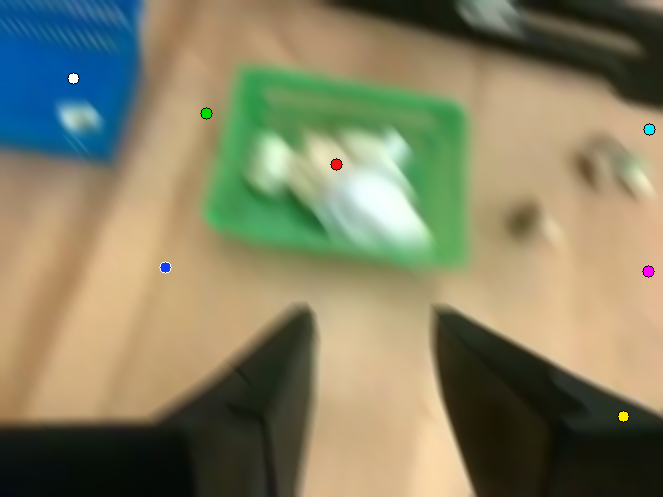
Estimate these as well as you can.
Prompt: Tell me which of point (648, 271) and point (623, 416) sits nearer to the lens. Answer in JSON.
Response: {"answer": "point (623, 416)"}

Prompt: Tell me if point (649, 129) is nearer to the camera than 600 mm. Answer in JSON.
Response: {"answer": true}

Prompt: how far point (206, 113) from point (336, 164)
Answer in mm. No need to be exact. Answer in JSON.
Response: {"answer_mm": 127}

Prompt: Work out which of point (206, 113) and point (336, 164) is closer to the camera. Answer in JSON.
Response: {"answer": "point (336, 164)"}

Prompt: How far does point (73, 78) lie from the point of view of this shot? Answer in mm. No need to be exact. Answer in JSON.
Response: {"answer_mm": 326}

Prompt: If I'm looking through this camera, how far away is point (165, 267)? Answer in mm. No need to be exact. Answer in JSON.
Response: {"answer_mm": 296}

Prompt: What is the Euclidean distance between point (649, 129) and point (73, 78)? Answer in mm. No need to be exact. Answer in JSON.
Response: {"answer_mm": 463}

